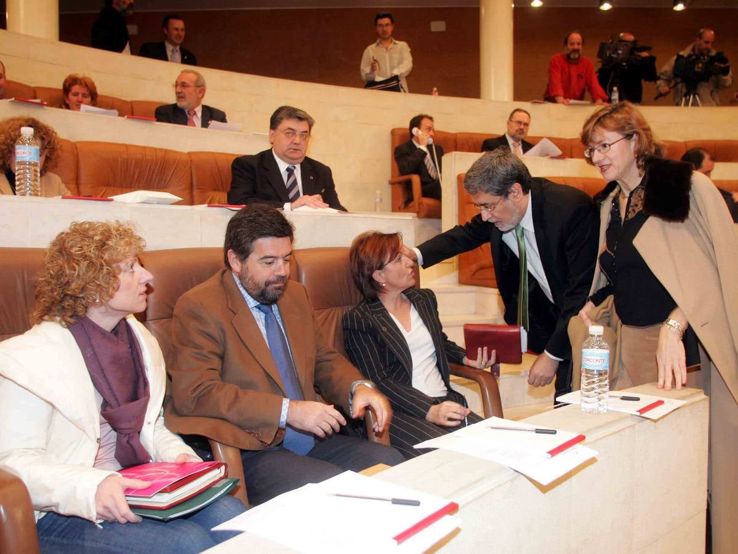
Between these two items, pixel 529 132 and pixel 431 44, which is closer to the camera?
pixel 529 132

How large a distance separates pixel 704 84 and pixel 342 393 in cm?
725

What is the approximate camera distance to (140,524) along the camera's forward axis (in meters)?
1.32

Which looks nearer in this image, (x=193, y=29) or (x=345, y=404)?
(x=345, y=404)

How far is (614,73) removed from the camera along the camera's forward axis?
711cm

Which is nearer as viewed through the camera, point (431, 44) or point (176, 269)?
point (176, 269)

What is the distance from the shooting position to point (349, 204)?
19.7 feet

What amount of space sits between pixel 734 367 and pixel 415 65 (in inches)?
321

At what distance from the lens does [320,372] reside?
2.04 m

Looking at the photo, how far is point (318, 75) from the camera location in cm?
895

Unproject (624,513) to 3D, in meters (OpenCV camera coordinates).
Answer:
(0.56, 0.52, 1.38)

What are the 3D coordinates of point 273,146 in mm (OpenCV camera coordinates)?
(-484, -662, 3183)

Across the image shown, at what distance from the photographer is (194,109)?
14.8 feet

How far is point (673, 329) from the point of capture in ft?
5.55

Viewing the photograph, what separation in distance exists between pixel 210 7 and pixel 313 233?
737 cm

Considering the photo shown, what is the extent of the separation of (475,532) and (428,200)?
4.23 meters

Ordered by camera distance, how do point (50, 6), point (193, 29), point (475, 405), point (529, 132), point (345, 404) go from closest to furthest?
point (345, 404), point (475, 405), point (50, 6), point (529, 132), point (193, 29)

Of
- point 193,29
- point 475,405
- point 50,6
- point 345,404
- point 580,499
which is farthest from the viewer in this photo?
point 193,29

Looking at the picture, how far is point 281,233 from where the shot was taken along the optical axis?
6.20 feet

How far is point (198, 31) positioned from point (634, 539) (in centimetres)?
883

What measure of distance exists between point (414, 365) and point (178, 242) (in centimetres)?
95

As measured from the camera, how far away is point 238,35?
8786 mm

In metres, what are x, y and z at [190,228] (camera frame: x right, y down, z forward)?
(-0.64, -0.18, 2.26)
